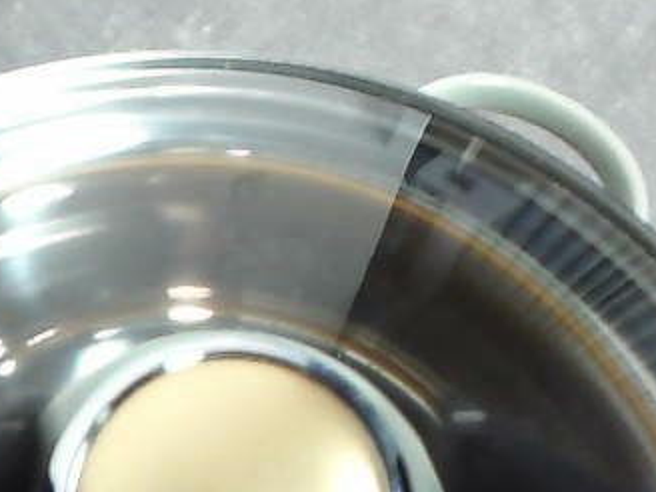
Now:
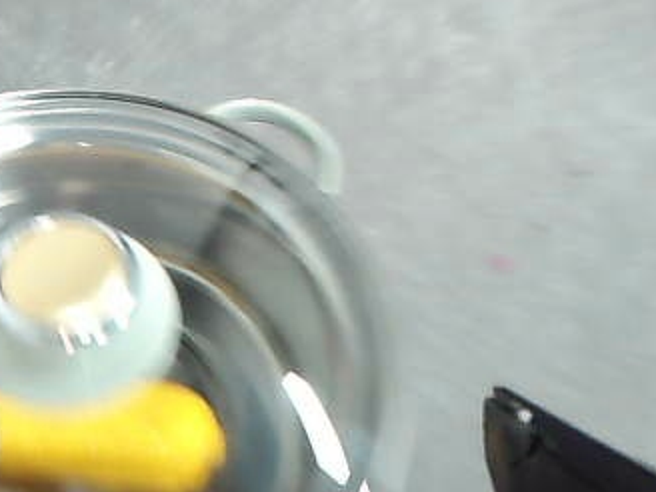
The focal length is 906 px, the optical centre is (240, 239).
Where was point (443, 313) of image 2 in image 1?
out of view
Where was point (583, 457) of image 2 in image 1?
on the gripper
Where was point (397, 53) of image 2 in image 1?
[606, 15]
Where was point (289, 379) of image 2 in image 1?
out of view
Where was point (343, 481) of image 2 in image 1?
out of view
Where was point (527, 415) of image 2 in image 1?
on the gripper
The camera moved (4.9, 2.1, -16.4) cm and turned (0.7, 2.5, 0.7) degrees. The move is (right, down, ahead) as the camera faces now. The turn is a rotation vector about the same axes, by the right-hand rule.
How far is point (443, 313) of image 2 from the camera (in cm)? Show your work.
Match in image 1: out of view, so can't triangulate
Depth ≈ 50.3 cm
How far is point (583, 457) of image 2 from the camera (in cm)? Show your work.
Match in image 1: it moves with the camera, so can't triangulate
Depth ≈ 10.7 cm
